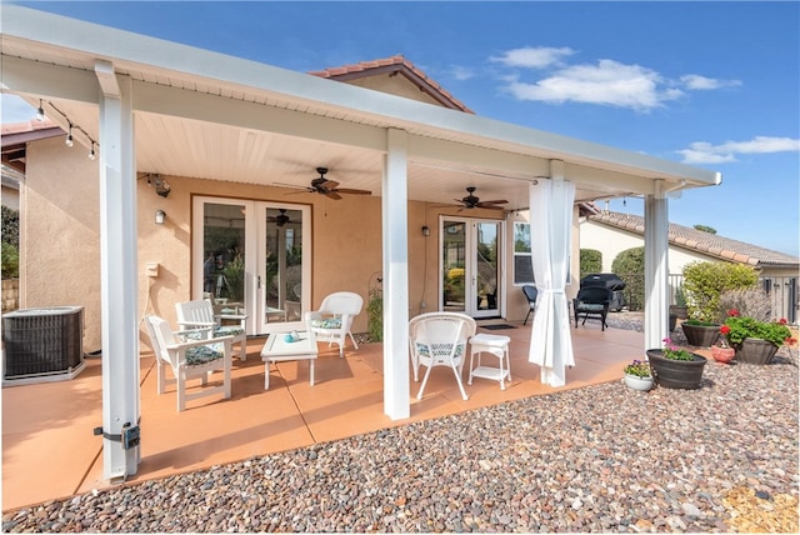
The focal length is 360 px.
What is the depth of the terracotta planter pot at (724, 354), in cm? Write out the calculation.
Edge pixels: (711, 354), (735, 354)
Real size ≈ 38.2 cm
Apparent size = 735 - 711 = 24 px
Distance from the camera = focal length × real size / apparent size = 360 × 38.2 / 24 = 573.0 cm
